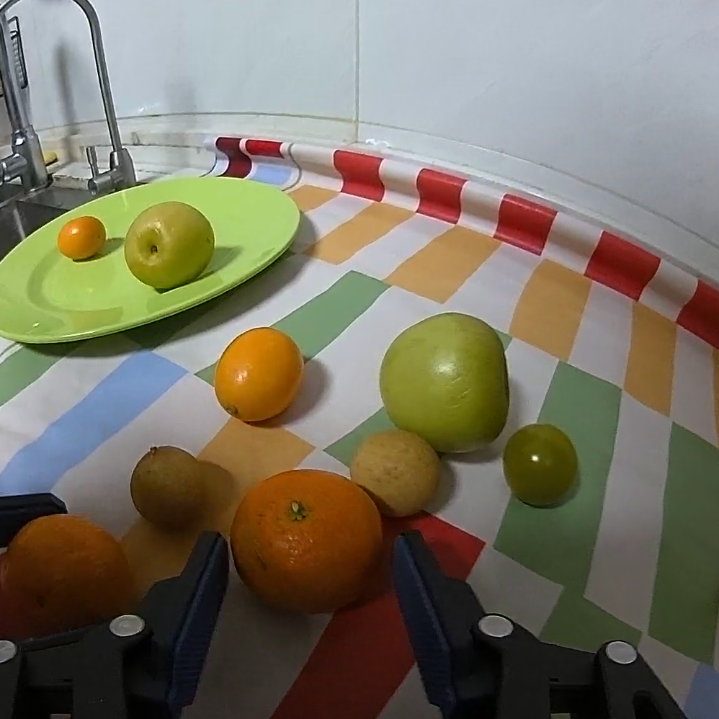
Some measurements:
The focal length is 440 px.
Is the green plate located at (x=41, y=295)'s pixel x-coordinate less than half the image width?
yes
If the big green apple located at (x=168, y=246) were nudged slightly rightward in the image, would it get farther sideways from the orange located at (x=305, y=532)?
no
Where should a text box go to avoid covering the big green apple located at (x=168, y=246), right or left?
right
